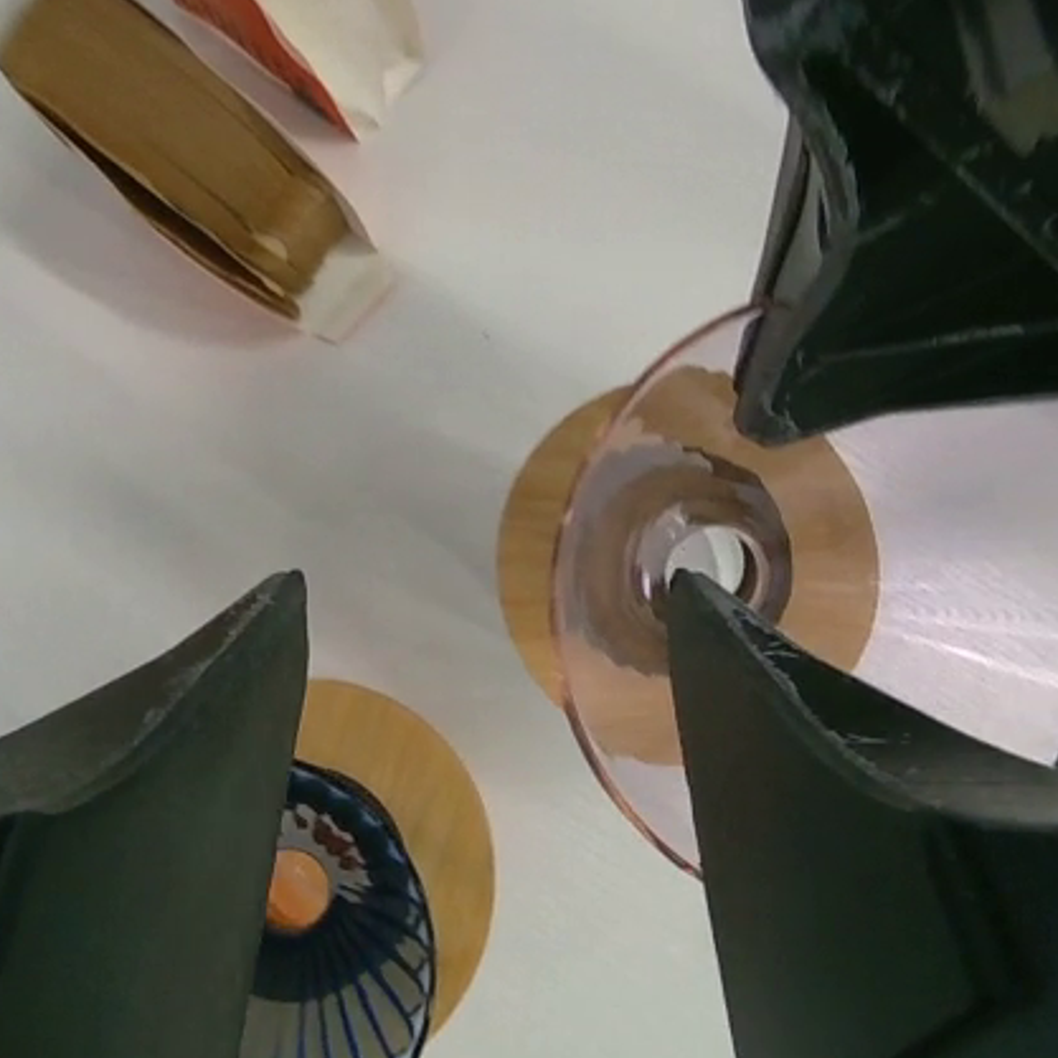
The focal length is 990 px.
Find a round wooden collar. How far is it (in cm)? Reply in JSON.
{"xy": [364, 734], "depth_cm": 30.4}
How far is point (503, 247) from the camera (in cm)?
48.1
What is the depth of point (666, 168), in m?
0.486
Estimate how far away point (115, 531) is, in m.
0.459
